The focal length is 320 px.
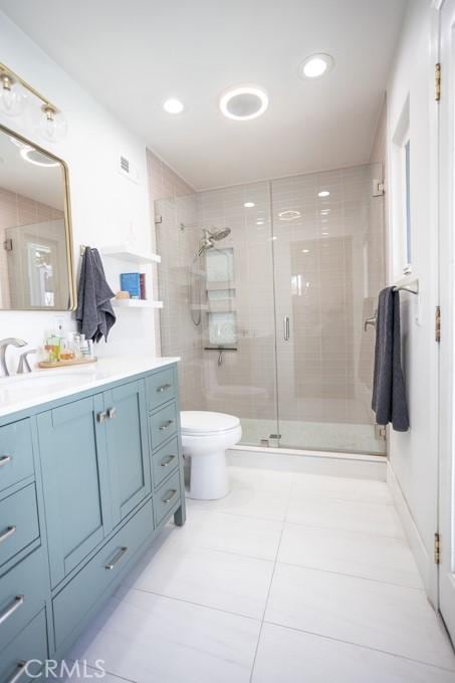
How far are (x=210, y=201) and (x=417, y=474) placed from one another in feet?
9.00

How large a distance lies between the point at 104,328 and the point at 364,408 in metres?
2.22

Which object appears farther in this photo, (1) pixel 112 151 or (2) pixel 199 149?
(2) pixel 199 149

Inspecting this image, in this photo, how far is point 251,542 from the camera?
158 cm

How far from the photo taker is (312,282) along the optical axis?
9.64ft

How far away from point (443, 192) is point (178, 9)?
4.59 feet

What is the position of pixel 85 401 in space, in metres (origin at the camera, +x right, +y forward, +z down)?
(-0.47, 1.06, 0.20)

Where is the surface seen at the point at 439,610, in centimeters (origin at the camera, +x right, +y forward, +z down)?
(77, 115, 98)

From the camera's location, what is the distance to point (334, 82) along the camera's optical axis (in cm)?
187

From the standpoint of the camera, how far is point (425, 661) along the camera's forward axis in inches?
39.6

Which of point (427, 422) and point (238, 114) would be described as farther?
point (238, 114)

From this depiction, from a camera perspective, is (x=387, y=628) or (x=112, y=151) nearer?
(x=387, y=628)

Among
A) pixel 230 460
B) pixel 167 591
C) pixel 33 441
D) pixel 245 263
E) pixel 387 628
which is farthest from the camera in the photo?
pixel 245 263

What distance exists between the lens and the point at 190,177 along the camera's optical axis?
9.83 feet

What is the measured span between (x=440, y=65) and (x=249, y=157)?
70.8 inches

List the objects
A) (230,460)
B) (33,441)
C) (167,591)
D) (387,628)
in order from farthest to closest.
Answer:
(230,460) > (167,591) > (387,628) > (33,441)

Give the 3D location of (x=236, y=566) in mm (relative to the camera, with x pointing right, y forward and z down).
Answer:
(41, 1428, 1013)

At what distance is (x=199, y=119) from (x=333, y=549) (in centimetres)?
266

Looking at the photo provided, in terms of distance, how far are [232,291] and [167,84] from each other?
5.37 ft

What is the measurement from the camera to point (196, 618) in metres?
1.19

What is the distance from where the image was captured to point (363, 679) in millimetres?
959

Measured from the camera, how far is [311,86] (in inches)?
74.4

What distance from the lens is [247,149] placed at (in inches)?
99.4
